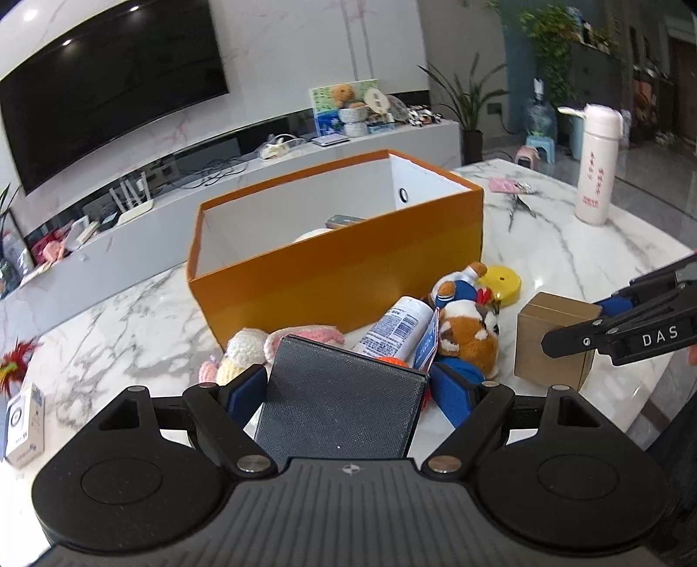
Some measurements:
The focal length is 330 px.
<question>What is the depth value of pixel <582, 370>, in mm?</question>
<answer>Close to 183 mm.</answer>
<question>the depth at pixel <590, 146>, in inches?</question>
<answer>About 14.3 in from the camera.</answer>
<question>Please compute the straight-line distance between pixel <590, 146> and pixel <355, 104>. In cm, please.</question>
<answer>Straight line: 139.7 cm.</answer>
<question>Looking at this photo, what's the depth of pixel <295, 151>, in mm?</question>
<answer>I'd say 1493 mm.</answer>
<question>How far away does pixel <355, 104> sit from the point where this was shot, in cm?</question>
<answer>149.2 cm.</answer>
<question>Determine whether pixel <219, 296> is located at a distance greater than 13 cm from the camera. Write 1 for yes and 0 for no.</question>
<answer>1</answer>
